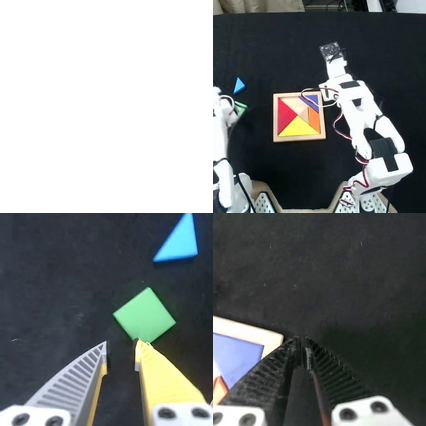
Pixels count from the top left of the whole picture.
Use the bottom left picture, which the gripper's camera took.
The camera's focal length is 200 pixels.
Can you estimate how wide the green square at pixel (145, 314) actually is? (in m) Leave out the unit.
0.035
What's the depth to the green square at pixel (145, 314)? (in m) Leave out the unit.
0.153
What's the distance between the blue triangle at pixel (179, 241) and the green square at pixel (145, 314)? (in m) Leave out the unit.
0.062
